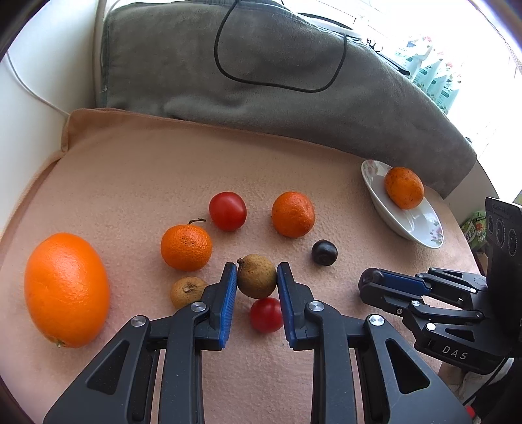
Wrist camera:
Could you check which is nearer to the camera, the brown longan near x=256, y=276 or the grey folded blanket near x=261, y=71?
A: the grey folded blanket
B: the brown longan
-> B
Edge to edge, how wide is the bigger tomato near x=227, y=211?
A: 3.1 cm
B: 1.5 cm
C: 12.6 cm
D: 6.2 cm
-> A
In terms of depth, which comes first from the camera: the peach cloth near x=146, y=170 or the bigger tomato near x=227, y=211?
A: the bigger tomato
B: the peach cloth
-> A
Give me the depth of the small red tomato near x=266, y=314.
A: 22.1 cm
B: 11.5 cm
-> B
